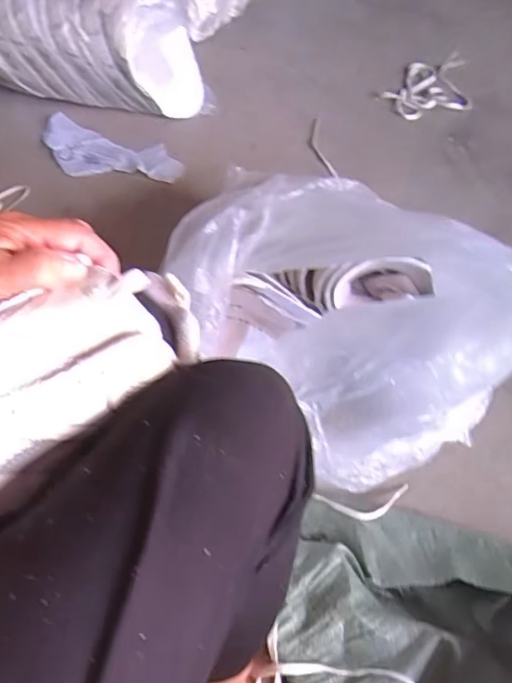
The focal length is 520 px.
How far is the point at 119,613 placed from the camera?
21.0cm

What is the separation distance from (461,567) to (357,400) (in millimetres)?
275

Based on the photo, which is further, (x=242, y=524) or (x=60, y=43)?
(x=60, y=43)

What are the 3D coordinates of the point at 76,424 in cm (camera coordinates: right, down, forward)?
(-9.8, 4.5, 28.4)

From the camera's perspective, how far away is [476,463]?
0.660m

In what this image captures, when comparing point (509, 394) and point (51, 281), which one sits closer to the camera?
point (51, 281)

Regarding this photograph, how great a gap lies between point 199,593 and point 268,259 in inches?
14.97

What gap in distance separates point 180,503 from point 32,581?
0.223ft

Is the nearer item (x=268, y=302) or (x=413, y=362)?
(x=413, y=362)

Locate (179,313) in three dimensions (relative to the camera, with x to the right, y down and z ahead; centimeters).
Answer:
(-5.2, -1.9, 35.2)

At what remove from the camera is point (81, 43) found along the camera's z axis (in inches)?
38.53

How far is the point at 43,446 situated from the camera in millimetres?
281

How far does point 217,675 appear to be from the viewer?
35.5cm

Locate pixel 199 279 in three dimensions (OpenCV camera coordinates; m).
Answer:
(-0.061, -0.066, 0.552)

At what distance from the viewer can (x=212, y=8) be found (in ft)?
3.927

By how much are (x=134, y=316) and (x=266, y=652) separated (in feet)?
1.173

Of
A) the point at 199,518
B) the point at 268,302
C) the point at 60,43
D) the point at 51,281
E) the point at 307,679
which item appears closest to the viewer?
the point at 199,518

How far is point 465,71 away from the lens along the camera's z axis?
3.479 ft

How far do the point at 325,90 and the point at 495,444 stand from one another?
2.693ft

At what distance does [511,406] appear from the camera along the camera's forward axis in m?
0.694

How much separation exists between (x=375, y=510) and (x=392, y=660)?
16.0 cm

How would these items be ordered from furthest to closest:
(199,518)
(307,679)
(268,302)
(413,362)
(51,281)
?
(268,302) → (307,679) → (413,362) → (51,281) → (199,518)

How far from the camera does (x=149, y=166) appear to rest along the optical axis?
97.4cm
